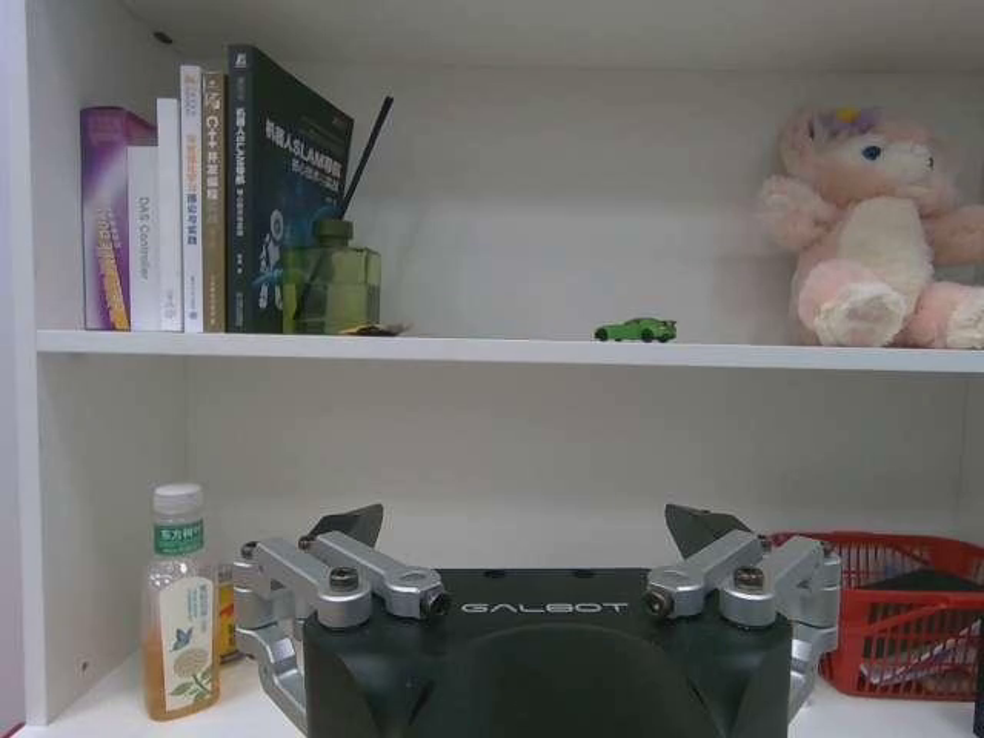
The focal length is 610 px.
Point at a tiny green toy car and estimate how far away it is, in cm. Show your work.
Location: (640, 329)
Edge pixels: (597, 329), (675, 329)
Size in the image = 675 − 597 = 78 px
True size ≈ 7.7 cm
Distance from the camera = focal length × true size ÷ size in the image = 610 × 7.7 ÷ 78 = 60.2 cm
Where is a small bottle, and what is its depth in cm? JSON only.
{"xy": [179, 583], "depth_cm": 53.4}
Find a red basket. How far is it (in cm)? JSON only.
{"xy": [910, 644], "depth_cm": 58.3}
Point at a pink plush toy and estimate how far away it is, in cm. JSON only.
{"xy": [866, 208], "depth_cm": 62.2}
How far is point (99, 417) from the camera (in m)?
0.590
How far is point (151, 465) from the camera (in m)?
0.682
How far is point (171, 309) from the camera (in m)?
0.556
